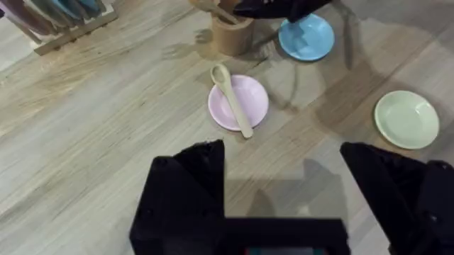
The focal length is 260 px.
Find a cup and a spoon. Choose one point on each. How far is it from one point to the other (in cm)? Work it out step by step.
Cup: at (230, 35), depth ≈ 33.2 cm
Spoon: at (232, 100), depth ≈ 33.3 cm
Offset in the image plane ≈ 8.4 cm
Depth offset = 33.3 - 33.2 = 0.1 cm
Total distance = √(offset in the image plane² + depth offset²) = √(8.4² + 0.1²) = 8.4 cm
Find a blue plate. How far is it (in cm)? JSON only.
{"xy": [306, 37], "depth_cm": 37.7}
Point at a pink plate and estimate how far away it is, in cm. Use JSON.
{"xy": [250, 106], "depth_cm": 34.4}
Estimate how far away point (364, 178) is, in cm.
14.7
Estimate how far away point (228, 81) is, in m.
0.342
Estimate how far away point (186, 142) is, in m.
0.336
